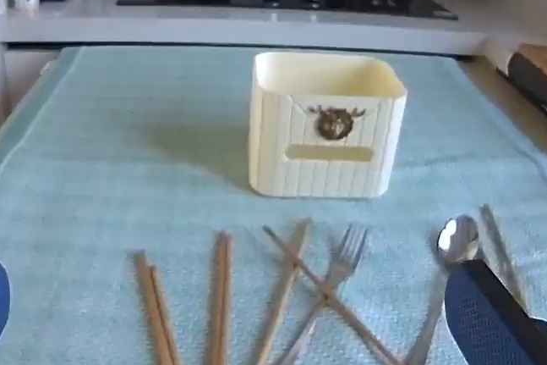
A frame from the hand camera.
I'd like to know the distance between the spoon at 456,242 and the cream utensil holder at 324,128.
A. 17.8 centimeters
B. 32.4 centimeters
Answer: A. 17.8 centimeters
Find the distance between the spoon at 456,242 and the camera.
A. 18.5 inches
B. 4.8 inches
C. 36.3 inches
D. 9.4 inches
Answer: A. 18.5 inches
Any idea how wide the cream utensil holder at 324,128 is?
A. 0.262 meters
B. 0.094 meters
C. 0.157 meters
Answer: C. 0.157 meters
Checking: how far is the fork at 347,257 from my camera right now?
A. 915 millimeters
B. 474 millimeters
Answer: B. 474 millimeters
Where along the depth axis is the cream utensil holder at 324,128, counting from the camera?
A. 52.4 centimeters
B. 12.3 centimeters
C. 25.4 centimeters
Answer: A. 52.4 centimeters
